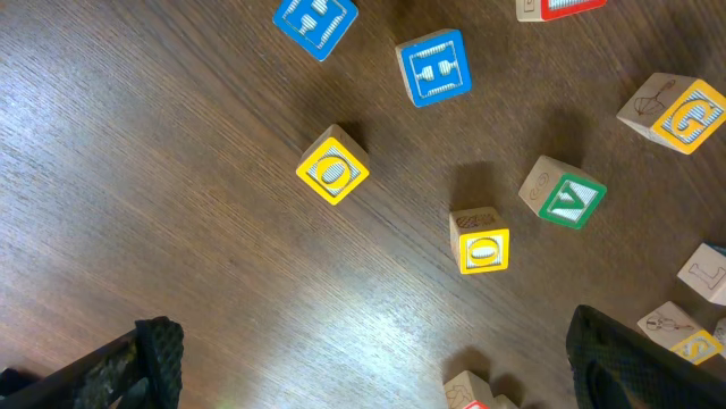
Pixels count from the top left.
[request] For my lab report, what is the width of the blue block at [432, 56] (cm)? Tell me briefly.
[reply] About 3.1 cm across.
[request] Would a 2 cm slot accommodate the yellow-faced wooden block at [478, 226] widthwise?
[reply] No
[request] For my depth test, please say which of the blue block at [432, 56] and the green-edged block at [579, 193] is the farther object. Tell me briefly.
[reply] The green-edged block is deeper.
